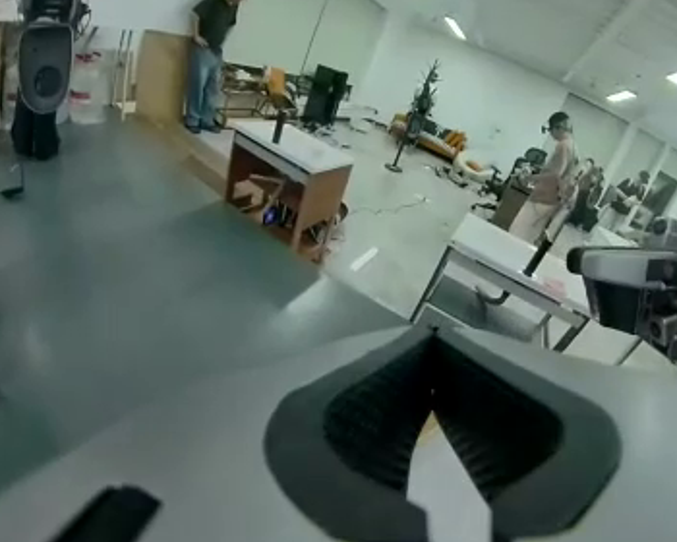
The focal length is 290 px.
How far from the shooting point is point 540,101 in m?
3.386

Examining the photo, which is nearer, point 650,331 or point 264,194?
point 650,331

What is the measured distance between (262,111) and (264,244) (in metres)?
3.229

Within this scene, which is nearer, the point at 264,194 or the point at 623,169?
the point at 264,194

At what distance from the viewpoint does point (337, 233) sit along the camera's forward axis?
238.4cm

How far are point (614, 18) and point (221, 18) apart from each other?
13.702 feet

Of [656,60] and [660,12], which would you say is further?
[656,60]

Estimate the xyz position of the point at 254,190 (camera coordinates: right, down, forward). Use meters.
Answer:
(-0.631, -0.559, 2.143)

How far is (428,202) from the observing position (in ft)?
11.428

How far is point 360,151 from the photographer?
14.312 feet

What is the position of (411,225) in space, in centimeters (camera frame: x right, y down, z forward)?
(71.0, -44.2, 284.4)

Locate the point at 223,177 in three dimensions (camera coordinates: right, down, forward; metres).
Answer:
(-0.898, -0.666, 2.191)

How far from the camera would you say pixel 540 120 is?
11.525ft

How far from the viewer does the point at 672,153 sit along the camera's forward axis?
2576 millimetres

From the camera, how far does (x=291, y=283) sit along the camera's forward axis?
4.597 ft

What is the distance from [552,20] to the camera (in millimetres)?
2034

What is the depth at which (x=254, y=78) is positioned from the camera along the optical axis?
338.3 centimetres

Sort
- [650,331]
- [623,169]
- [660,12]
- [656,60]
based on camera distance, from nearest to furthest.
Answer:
[650,331]
[660,12]
[656,60]
[623,169]

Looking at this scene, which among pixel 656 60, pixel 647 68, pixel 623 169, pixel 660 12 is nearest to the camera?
pixel 660 12

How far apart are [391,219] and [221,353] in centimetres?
214.3

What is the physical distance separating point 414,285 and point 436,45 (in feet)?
14.289

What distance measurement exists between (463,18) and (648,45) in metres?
2.998

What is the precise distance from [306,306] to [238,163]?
0.951 meters
